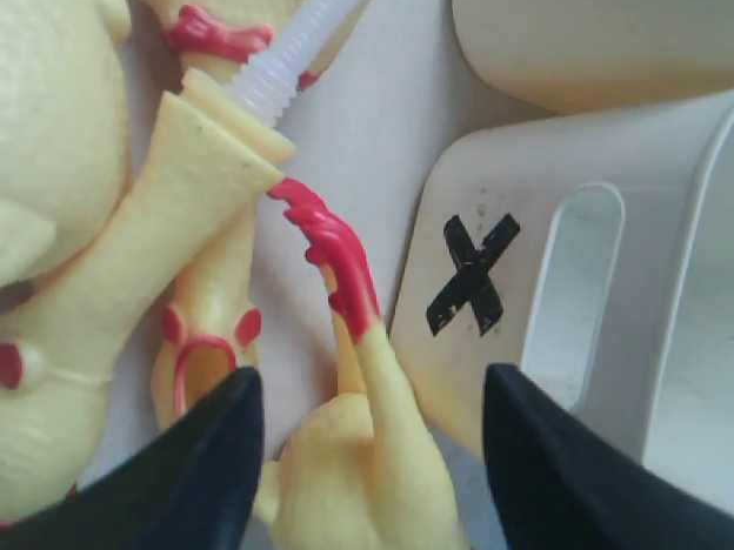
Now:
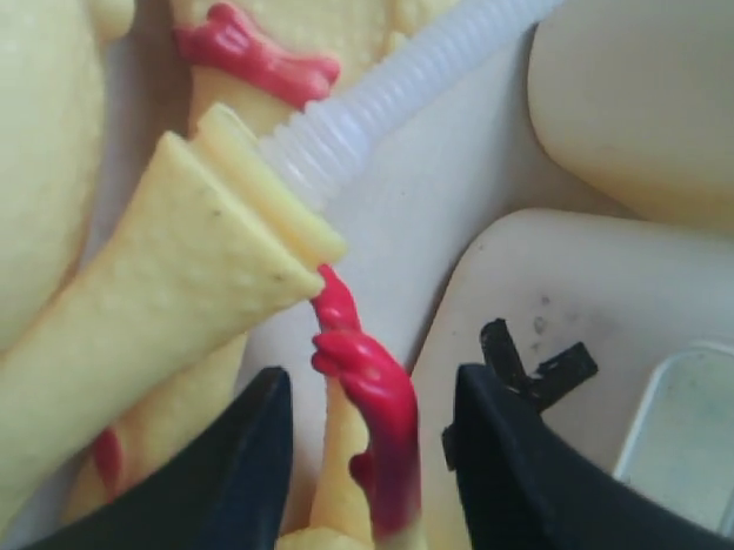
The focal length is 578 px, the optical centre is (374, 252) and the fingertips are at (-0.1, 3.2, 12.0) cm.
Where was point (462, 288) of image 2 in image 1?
[428, 202]
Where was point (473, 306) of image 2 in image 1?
[436, 212]
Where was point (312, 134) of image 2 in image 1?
[256, 76]
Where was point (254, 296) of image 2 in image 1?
[235, 180]
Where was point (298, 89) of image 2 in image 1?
[245, 51]
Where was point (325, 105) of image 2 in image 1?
[260, 55]
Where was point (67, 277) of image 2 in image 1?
[124, 189]
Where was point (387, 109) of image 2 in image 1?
[299, 49]
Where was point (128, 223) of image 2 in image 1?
[153, 147]
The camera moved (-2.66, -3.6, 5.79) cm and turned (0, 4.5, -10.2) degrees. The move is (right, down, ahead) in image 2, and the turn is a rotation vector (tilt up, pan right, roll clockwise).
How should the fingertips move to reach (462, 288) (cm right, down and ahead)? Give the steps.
Same point in image 1: (428, 202)
Lens distortion: small
With the camera's turn undone = (428, 202) rotated by (0, -4.5, 10.2) degrees = (391, 209)
Shift in y = 209 - 288 = -79 px
Pixels from centre = 209 - 252 = -43 px
Depth = (focal length * move down - pixels from centre * move ahead) / shift = (578 * (-3.6) - (-43) * 5.79) / (-79) = (-2080.8 - (-248.97)) / (-79) = -1831.83 / (-79) = 23.2 cm
Right of the camera = (x - centre x) * depth / focal length = (462 - 374) * 23.2 / 578 = 3.5 cm
Down from the camera = (y - centre y) * depth / focal length = (288 - 252) * 23.2 / 578 = 1.4 cm
From the fingertips = (right, down, depth) - fingertips = (3.5, 1.4, 23.2) - (-0.1, 3.2, 12.0) = (3.6, -1.8, 11.2) cm
Between the fingers? no
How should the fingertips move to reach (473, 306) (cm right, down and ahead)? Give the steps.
Same point in image 1: (436, 212)
Lens distortion: small
With the camera's turn undone = (436, 212) rotated by (0, -4.5, 10.2) degrees = (397, 220)
Shift in y = 220 - 306 = -86 px
Pixels from centre = 220 - 252 = -32 px
Depth = (focal length * move down - pixels from centre * move ahead) / shift = (578 * (-3.6) - (-32) * 5.79) / (-86) = (-2080.8 - (-185.28)) / (-86) = -1895.52 / (-86) = 22.0 cm
Right of the camera = (x - centre x) * depth / focal length = (473 - 374) * 22.0 / 578 = 3.8 cm
Down from the camera = (y - centre y) * depth / focal length = (306 - 252) * 22.0 / 578 = 2.1 cm
From the fingertips = (right, down, depth) - fingertips = (3.8, 2.1, 22.0) - (-0.1, 3.2, 12.0) = (3.9, -1.1, 10.0) cm
Between the fingers? no
